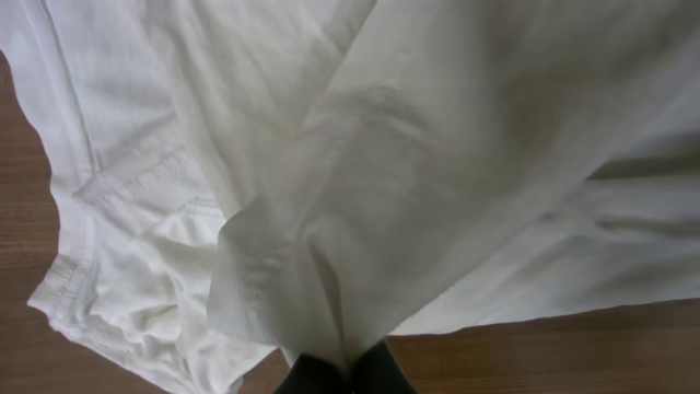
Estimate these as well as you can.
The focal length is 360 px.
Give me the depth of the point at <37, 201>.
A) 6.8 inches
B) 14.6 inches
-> A
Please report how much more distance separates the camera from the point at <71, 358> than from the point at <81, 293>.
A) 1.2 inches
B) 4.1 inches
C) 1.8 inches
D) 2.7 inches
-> A
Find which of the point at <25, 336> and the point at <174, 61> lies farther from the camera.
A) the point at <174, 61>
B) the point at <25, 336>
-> B
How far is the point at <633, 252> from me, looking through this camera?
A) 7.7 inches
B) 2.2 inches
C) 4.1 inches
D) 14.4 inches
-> A
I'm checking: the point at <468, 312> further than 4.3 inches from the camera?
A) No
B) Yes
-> B
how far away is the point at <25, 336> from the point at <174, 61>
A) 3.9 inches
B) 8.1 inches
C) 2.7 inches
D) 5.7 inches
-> B
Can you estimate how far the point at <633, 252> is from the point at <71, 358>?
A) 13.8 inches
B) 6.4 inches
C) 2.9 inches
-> A
